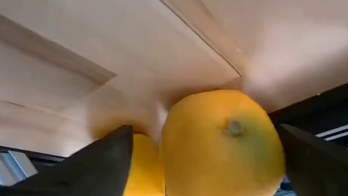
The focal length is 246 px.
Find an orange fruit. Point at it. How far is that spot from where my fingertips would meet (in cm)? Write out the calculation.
Where the fingertips would meet: pixel (211, 135), depth ≈ 10.9 cm
Orange fruit: pixel (220, 154), depth ≈ 9.0 cm
Ahead = object depth − fingertip depth = 9.0 − 10.9 = -1.9 cm
Right of the fingertips ≈ 0.2 cm
Down from the fingertips ≈ 0.4 cm
Distance = √(ahead² + right² + down²) = √((-1.9)² + 0.2² + 0.4²) = 2.0 cm
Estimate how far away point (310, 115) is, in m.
0.14
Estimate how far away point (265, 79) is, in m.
0.11
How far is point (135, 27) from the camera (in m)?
0.08
